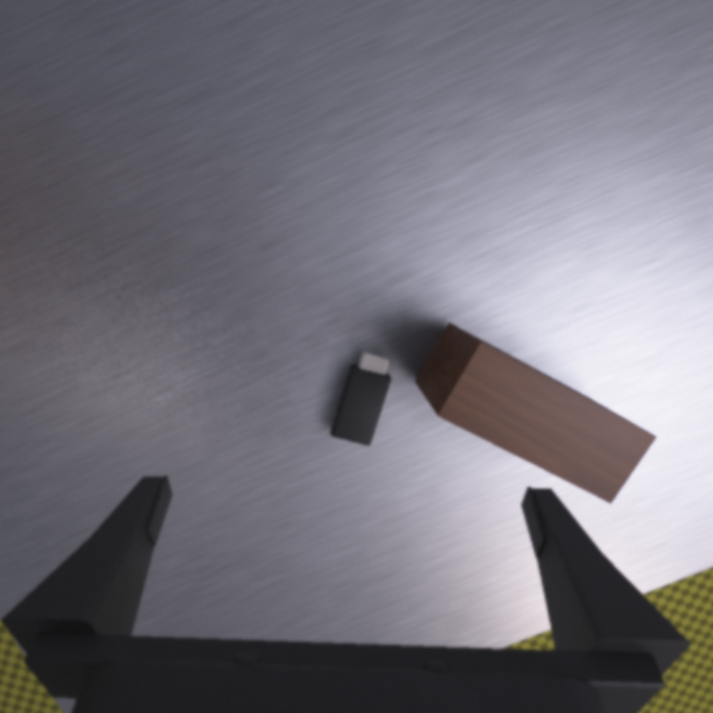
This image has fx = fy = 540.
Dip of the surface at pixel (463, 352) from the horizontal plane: 90 degrees
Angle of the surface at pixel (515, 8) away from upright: 90 degrees
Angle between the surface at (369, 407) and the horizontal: 1 degree
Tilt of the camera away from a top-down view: 13 degrees
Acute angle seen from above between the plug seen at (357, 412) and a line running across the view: 73 degrees
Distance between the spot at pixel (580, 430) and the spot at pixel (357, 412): 87 mm
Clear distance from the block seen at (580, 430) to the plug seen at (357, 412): 11 mm
